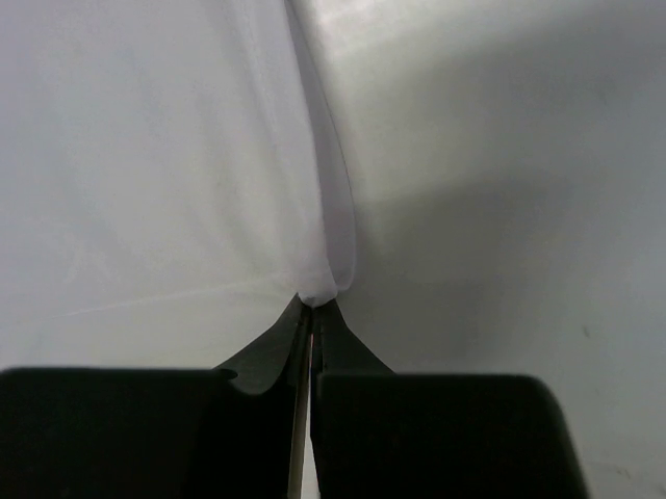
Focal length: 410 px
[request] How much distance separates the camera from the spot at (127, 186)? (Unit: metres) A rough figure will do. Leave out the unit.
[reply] 0.15
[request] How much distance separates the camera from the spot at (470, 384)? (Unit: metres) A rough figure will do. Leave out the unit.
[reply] 0.03
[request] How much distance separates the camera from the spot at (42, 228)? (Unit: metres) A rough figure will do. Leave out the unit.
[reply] 0.17
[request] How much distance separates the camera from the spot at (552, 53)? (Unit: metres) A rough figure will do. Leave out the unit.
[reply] 0.10
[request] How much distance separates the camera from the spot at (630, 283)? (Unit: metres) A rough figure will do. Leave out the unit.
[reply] 0.12
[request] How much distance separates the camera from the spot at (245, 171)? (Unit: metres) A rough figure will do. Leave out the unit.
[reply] 0.14
